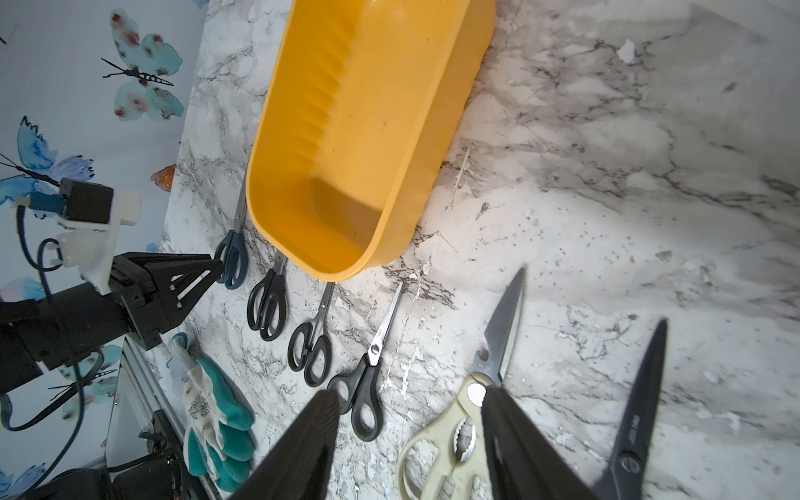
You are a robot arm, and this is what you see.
With respect to the fingers, the teal glove is located on the left.
Relative to the gripper, the black-bladed scissors at pixel (271,288) is on the left.
Seen from the camera, the teal glove lies at a depth of 0.340 meters.
